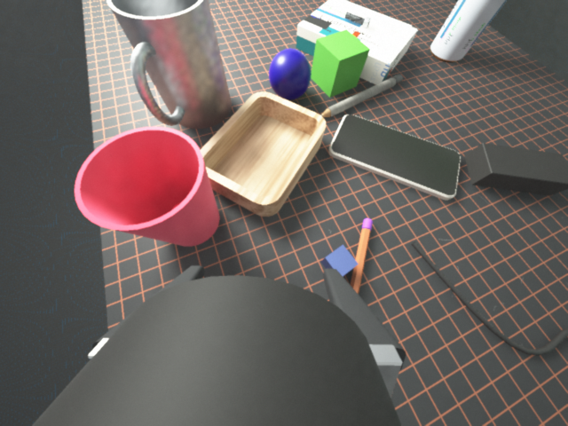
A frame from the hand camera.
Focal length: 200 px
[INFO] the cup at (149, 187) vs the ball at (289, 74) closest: the cup
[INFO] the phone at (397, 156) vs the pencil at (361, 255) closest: the pencil
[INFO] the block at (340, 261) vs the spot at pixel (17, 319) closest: the block at (340, 261)
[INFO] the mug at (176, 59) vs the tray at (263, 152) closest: the mug
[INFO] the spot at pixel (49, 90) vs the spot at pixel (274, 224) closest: the spot at pixel (274, 224)
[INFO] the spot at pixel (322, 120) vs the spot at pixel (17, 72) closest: the spot at pixel (322, 120)
